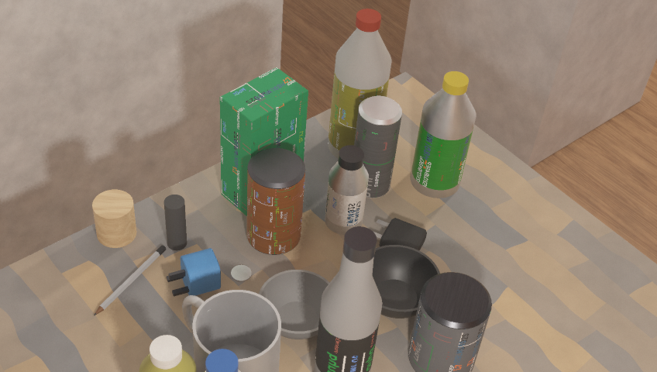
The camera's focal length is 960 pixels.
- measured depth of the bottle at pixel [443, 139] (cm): 116.8
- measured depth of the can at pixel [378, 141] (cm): 115.6
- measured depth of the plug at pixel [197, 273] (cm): 107.3
